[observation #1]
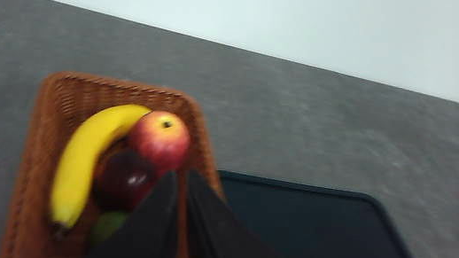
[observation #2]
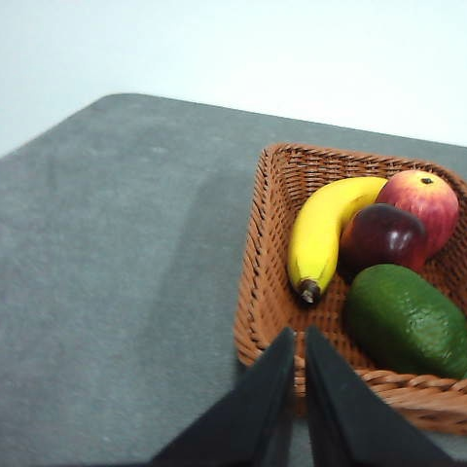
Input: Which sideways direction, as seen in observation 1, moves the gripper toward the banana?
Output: Left.
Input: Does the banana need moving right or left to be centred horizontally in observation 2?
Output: Left.
